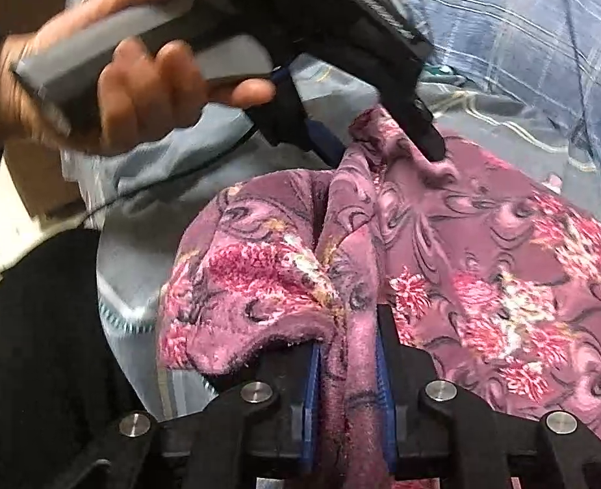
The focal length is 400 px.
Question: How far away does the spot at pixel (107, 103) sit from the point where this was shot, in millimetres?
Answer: It's 149 mm away.

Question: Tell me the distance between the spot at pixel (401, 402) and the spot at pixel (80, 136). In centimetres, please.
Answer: roughly 17.0 cm

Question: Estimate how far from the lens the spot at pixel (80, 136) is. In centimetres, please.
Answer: 16.2 cm from the camera.

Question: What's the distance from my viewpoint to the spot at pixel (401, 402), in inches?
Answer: 3.3 in from the camera.

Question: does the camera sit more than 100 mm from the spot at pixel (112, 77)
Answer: yes

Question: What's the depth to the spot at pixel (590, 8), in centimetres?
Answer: I'd estimate 35.7 cm.

